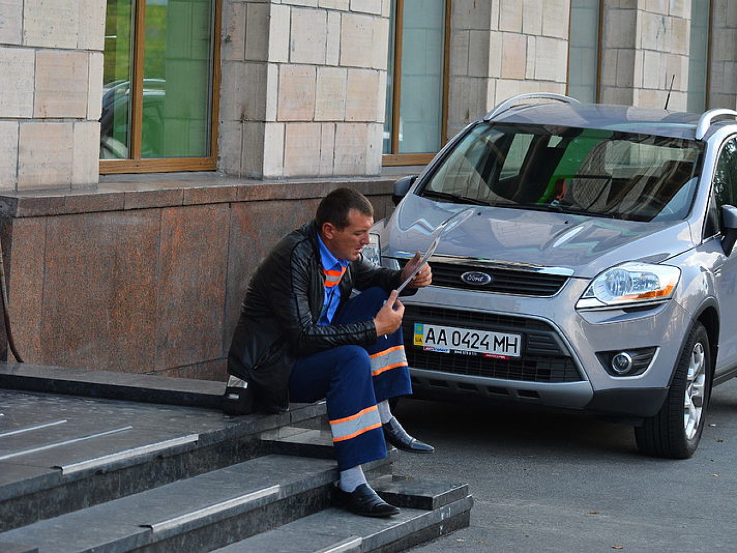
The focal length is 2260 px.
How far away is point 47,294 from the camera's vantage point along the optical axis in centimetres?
1203

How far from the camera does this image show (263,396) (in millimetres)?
9647

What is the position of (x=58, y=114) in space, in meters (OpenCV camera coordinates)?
(-1.75, -0.91, 12.70)

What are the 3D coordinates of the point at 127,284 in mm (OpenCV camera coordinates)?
(-1399, 46, 13083)

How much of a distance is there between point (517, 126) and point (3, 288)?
14.2 ft

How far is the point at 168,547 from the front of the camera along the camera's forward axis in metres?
7.93

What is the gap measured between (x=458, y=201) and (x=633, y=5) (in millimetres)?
12010

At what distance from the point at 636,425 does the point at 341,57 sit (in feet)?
18.7

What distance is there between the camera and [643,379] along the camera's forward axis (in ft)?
38.8

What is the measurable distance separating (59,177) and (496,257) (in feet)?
8.42

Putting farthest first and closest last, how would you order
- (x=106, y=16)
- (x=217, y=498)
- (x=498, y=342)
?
1. (x=106, y=16)
2. (x=498, y=342)
3. (x=217, y=498)

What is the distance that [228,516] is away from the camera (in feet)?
27.6

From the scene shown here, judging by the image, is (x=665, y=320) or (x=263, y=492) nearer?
(x=263, y=492)

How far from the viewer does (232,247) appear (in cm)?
1468

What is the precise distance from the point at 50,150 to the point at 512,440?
308 cm

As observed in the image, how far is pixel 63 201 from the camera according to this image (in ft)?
39.6

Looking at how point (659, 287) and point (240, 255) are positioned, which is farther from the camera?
point (240, 255)

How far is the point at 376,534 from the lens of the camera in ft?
28.9

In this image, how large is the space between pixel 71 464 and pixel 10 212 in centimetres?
372

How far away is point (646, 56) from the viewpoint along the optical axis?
25634mm

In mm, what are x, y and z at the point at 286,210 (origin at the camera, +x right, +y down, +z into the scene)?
(-568, -453, 15535)

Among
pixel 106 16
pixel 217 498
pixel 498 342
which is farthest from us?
pixel 106 16

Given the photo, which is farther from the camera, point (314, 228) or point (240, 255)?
point (240, 255)
